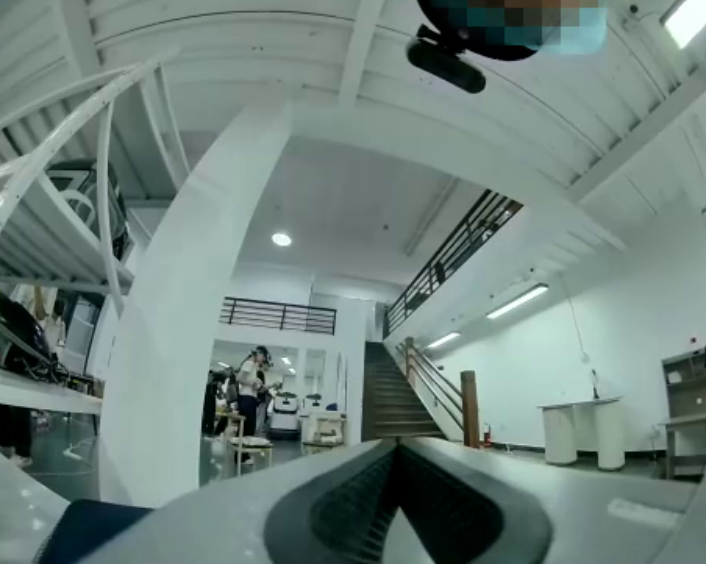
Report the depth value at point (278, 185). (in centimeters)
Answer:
507.9 cm or so.
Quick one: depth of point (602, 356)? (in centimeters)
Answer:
Roughly 173.9 cm from the viewpoint.
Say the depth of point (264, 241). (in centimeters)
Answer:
Looks like 656.0 cm.
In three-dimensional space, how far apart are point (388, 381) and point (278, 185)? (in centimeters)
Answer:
About 462.4 cm.
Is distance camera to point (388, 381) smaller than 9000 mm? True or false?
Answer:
true
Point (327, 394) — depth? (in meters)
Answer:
Its depth is about 3.932 m.
